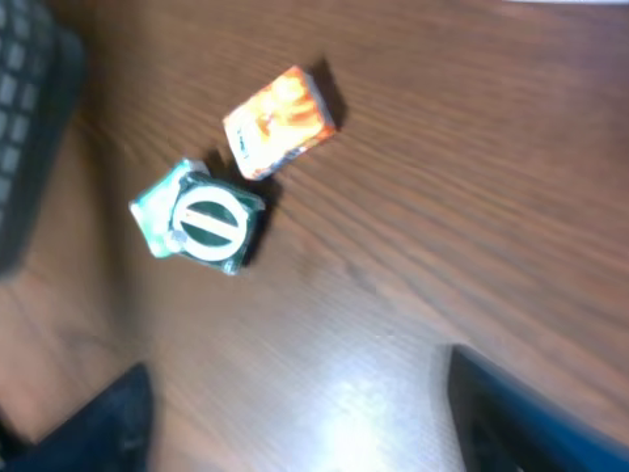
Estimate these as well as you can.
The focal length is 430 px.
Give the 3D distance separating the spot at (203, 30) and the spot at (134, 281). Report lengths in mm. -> 245
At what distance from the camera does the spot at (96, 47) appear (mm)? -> 454
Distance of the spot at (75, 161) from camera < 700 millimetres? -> Yes.
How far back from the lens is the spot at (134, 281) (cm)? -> 41.0
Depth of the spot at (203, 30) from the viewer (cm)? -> 37.7
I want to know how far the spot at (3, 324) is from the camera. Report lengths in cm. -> 53.0
